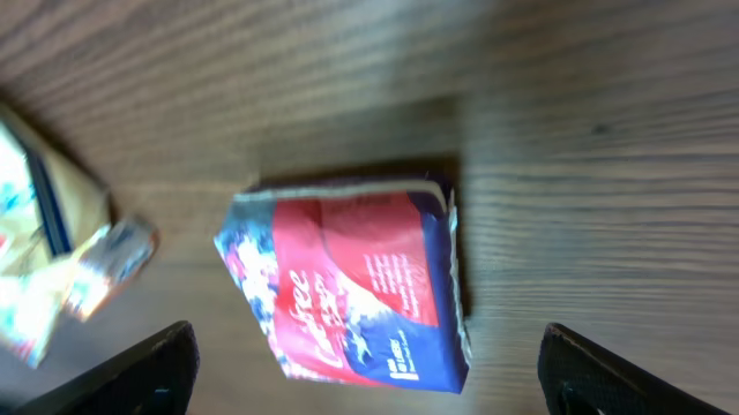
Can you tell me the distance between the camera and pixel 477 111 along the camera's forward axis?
0.569 ft

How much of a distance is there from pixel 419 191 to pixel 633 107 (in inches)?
3.76

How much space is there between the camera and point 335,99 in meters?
0.189

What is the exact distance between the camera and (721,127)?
0.151m

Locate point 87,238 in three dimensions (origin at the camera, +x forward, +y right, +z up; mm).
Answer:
(261, -196, -22)

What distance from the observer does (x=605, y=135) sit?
164 millimetres

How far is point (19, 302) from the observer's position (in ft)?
0.898

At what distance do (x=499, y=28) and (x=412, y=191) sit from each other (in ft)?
0.250

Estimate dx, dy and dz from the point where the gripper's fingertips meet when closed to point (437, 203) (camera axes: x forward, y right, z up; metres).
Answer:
(0.065, 0.030, 0.036)

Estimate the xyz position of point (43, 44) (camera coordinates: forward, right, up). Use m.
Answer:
(0.219, -0.190, 0.095)

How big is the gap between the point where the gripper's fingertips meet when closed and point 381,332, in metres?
0.097

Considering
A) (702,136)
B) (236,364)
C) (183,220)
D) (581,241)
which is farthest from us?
(236,364)

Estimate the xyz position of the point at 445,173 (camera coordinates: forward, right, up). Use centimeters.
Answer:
(19.5, 4.1, 1.7)

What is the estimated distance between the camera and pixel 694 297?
0.648 feet

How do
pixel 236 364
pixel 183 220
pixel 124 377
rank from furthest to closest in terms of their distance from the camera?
pixel 236 364
pixel 183 220
pixel 124 377

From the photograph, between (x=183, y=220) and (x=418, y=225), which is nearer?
(x=418, y=225)

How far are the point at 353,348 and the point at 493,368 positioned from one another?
13.3 centimetres

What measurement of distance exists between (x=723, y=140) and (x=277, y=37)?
199 millimetres

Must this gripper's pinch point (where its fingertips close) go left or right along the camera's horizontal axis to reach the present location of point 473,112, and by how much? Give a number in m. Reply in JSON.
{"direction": "right", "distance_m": 0.050}

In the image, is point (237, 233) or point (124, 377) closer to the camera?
point (124, 377)

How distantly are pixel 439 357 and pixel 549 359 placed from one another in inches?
4.17

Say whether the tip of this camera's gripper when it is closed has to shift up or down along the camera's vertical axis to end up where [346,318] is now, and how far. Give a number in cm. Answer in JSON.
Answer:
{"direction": "down", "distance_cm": 2.2}

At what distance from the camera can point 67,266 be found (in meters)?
0.254

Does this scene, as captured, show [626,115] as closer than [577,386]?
No

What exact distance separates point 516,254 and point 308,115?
0.139 meters

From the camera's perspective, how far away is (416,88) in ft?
0.575

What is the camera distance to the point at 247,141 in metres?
0.218
